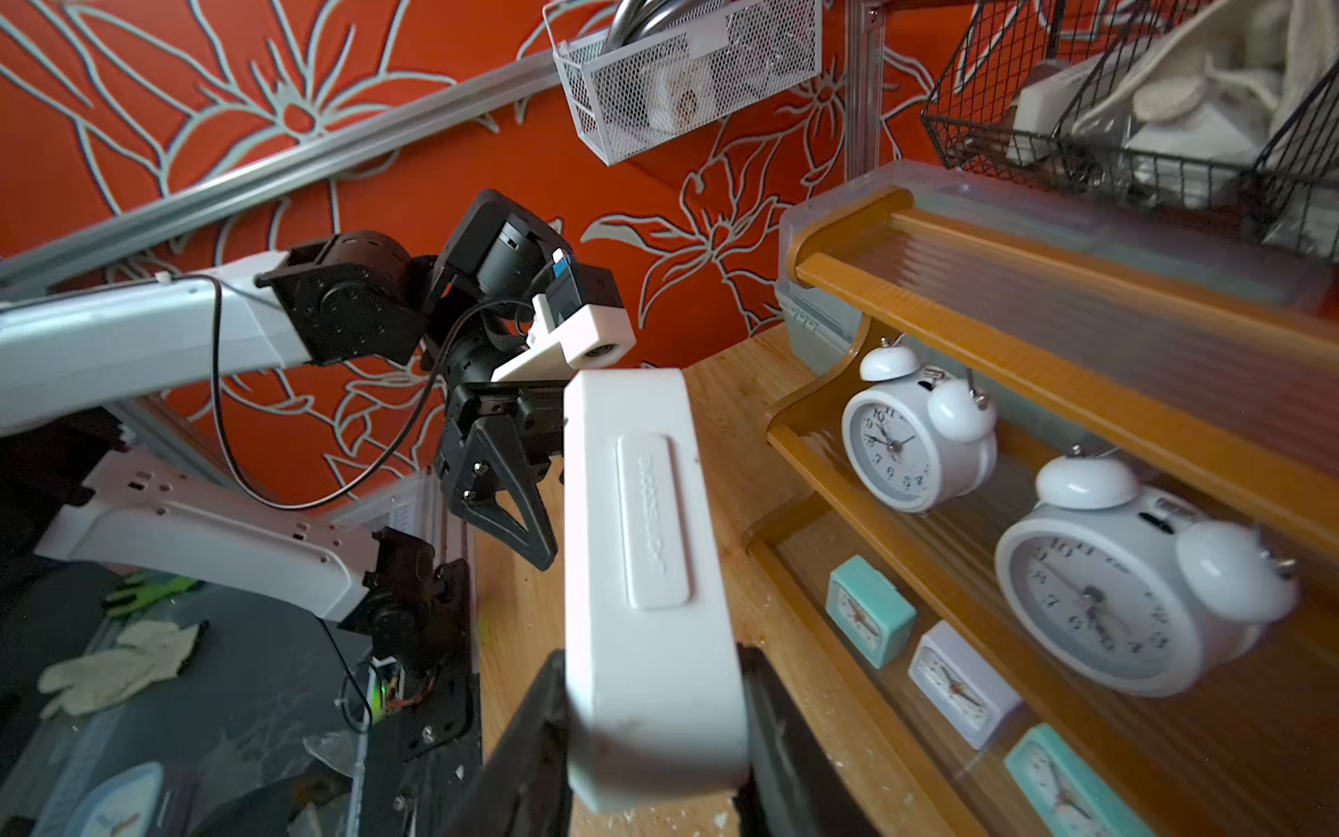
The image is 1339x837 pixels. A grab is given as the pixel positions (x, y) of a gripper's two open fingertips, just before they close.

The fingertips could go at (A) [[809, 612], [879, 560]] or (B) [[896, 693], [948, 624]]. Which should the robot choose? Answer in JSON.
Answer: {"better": "A", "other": "slips"}

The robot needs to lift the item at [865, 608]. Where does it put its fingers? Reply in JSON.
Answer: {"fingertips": [[851, 656], [885, 569]]}

